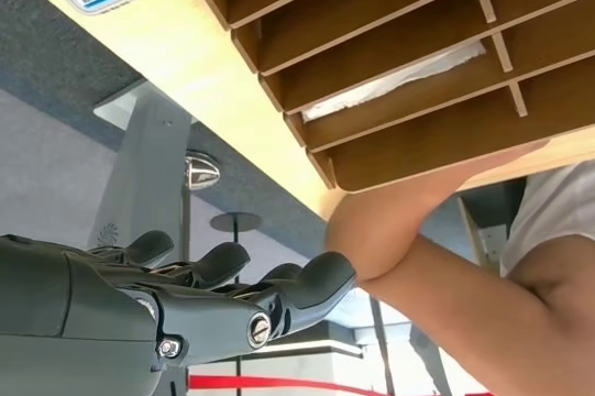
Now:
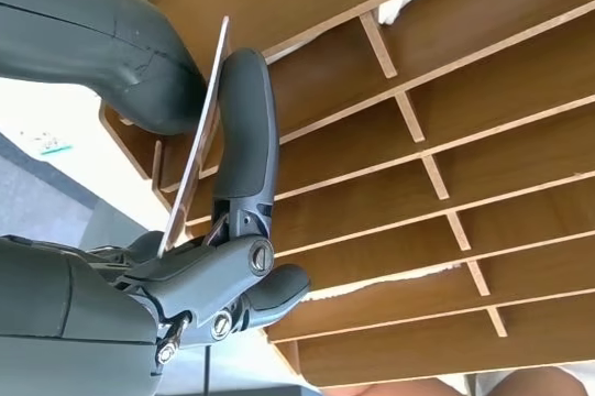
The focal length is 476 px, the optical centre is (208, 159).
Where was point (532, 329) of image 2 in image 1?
[551, 106]
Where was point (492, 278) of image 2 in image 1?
[514, 49]
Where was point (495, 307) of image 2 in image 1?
[517, 81]
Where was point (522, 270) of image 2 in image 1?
[543, 42]
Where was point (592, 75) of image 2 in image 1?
out of view
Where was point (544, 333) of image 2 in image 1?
[564, 107]
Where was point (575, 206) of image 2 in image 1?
out of view
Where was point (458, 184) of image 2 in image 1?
out of view
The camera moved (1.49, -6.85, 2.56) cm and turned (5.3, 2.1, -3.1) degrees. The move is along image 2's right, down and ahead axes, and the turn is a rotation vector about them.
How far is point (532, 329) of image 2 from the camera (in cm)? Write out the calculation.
Same point in image 1: (551, 106)
Lens distortion: small
Corrected for the turn = (551, 106) rotated by (-5.3, -2.1, 3.1) degrees = (525, 169)
Shift in y = 169 - 329 = -160 px
Pixels from centre = 169 - 159 = 10 px
Depth = (focal length * move down - pixels from centre * move ahead) / shift = (476 * (-6.85) - 10 * 2.56) / (-160) = (-3260.6 - 25.6) / (-160) = -3286.2 / (-160) = 20.5 cm
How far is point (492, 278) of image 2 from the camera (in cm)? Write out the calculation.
Same point in image 1: (514, 49)
Lens distortion: small
Corrected for the turn = (514, 49) rotated by (-5.3, -2.1, 3.1) degrees = (490, 112)
Shift in y = 112 - 278 = -166 px
Pixels from centre = 112 - 159 = -47 px
Depth = (focal length * move down - pixels from centre * move ahead) / shift = (476 * (-6.85) - (-47) * 2.56) / (-166) = (-3260.6 - (-120.32)) / (-166) = -3140.28 / (-166) = 18.9 cm
